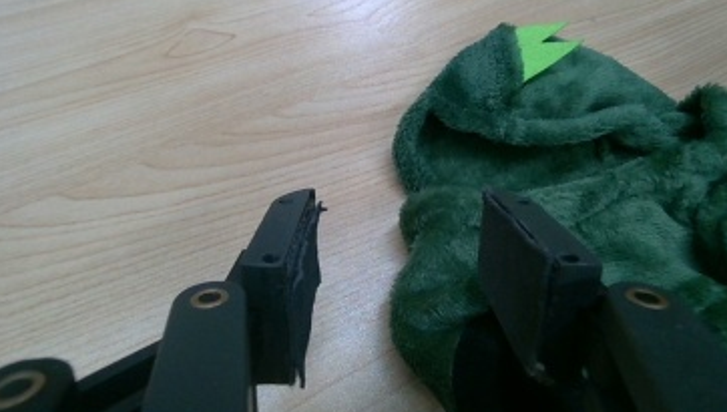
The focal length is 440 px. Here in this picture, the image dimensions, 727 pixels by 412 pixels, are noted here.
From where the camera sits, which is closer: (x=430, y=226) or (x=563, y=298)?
(x=563, y=298)

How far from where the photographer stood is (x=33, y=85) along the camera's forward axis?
6.76 inches

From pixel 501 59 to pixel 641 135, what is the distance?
61 millimetres

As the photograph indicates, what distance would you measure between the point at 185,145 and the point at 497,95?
4.72 inches

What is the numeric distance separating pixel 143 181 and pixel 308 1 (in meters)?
0.119

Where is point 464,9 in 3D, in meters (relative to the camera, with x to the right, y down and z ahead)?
(0.051, -0.100, 0.220)

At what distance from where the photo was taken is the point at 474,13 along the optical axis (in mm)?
219

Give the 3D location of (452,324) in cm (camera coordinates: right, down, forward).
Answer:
(2.4, 3.1, 11.7)

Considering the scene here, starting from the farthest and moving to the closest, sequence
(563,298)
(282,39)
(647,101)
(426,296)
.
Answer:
(282,39)
(647,101)
(426,296)
(563,298)

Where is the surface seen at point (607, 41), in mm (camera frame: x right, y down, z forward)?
(122, -83, 219)

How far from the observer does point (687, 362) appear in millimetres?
56

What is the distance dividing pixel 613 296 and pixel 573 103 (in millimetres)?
115

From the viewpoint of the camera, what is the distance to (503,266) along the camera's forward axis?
0.293ft

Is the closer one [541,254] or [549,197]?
[541,254]

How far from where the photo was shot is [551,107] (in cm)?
16.3

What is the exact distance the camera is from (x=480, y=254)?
0.103 metres

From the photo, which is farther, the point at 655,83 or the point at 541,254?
the point at 655,83

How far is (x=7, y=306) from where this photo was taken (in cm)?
13.3

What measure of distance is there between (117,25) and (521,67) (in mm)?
175

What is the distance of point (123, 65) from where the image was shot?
18.1 centimetres

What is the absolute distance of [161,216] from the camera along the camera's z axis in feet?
0.499

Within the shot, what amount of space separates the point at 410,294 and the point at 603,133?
0.096 meters

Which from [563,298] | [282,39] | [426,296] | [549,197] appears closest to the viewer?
[563,298]
